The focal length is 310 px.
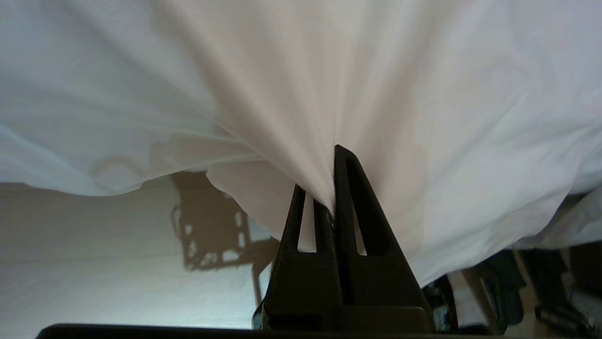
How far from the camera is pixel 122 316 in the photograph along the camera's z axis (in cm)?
90.8

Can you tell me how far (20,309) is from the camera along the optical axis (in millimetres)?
889

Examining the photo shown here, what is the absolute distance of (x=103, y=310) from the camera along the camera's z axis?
90.7 cm

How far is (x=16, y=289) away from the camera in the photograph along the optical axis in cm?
88.0

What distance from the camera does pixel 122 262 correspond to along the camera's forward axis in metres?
0.859

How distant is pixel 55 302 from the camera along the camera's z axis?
2.938ft
